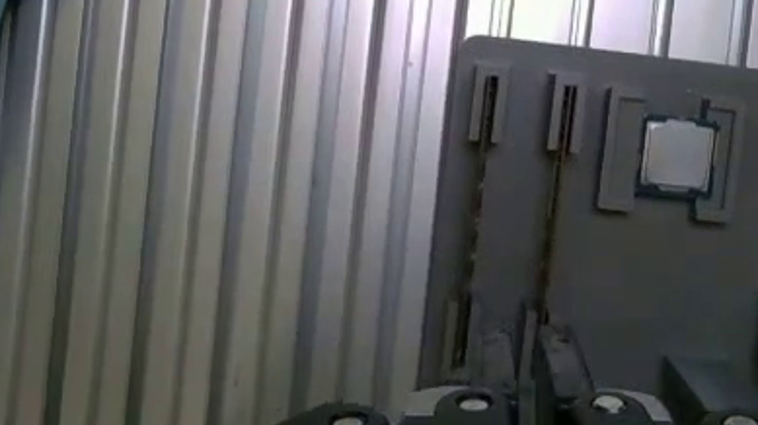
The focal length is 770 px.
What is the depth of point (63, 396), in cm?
37.4
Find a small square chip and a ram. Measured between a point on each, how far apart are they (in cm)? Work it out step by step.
Small square chip: at (681, 156), depth ≈ 35.8 cm
Ram: at (552, 229), depth ≈ 36.2 cm
Difference in the image plane ≈ 6.9 cm
Depth difference = 36.2 − 35.8 = 0.4 cm
Total distance = √(difference in the image plane² + depth difference²) = √(6.9² + 0.4²) = 6.9 cm
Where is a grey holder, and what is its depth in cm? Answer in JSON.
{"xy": [624, 273], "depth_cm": 37.0}
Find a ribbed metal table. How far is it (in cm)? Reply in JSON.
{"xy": [234, 121], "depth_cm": 37.3}
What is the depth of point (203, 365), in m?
0.375
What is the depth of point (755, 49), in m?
0.377
